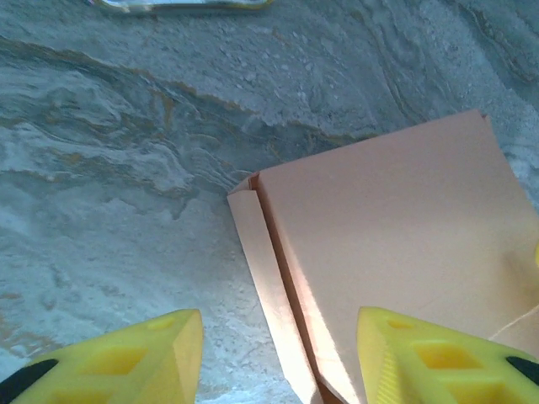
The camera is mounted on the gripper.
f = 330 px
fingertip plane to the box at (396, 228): 0.056 metres
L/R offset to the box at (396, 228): 0.051 metres to the right
